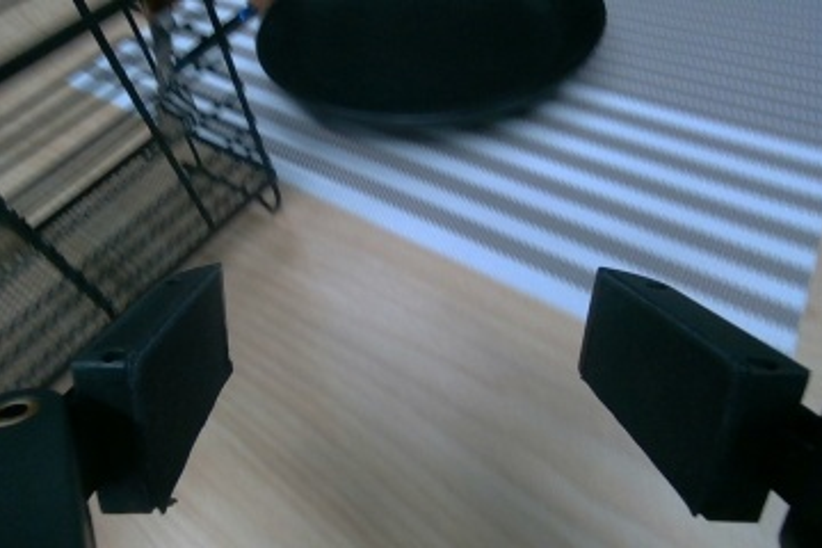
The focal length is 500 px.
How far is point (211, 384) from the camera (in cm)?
9.0
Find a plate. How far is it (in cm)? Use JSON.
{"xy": [432, 51], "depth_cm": 31.5}
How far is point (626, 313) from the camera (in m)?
0.087
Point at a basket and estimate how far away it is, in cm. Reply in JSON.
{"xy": [44, 218], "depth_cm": 28.1}
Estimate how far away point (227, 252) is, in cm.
25.1
